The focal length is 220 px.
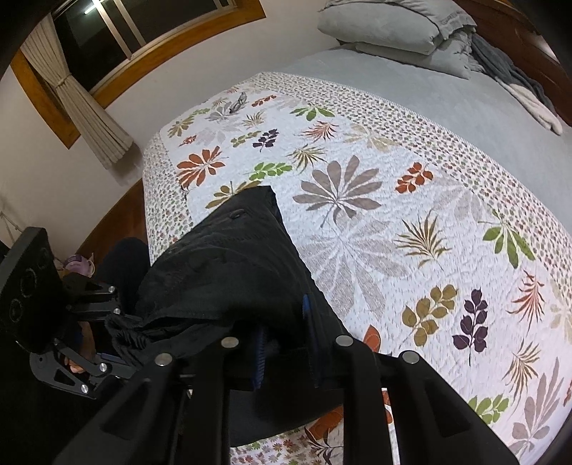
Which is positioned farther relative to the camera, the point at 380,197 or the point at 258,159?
the point at 258,159

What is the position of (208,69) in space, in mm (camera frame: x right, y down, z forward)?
(-535, -1208, 1102)

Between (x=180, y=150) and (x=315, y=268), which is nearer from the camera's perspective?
(x=315, y=268)

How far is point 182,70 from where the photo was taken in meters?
1.01

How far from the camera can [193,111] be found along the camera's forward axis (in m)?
0.80

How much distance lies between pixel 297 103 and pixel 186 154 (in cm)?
39.5

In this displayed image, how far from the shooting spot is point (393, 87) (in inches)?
21.65

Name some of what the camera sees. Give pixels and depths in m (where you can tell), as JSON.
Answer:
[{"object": "pants", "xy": [232, 264]}, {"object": "curtain", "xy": [82, 104]}, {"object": "quilt", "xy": [393, 214], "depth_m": 0.341}]

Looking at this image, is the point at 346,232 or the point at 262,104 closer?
the point at 346,232

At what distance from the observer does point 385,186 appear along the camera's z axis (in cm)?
38.1

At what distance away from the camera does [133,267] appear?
0.45 metres

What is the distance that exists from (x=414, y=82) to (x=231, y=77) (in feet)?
4.18

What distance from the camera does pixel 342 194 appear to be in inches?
15.64

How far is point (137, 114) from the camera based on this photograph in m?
1.04

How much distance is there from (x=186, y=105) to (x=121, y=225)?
3.612 ft

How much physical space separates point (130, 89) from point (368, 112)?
4.719 feet

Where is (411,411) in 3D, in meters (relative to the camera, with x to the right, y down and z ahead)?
(0.039, 0.052, 0.044)

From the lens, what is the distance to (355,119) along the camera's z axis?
51.3 centimetres
